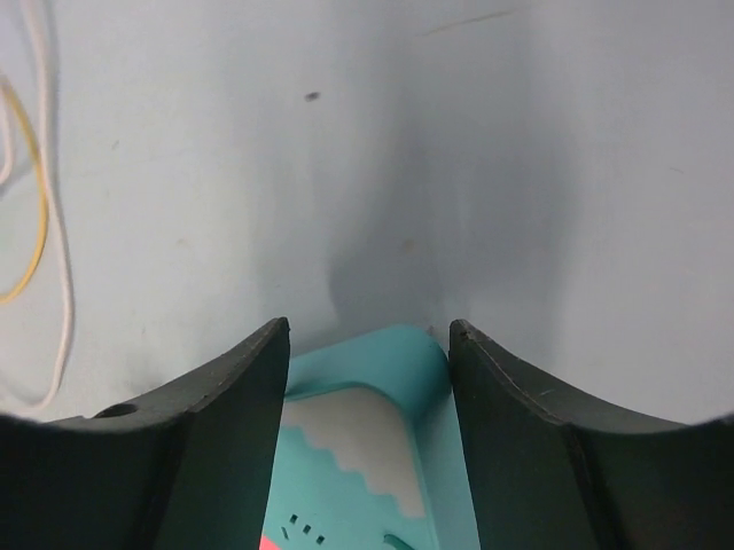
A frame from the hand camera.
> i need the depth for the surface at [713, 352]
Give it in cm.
13.3cm
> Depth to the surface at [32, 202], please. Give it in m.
0.237m
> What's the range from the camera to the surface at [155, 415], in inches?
2.8in
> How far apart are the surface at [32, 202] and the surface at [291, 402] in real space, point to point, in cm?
20.0cm
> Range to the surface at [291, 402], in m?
0.141m
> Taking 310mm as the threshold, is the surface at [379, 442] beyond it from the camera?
No
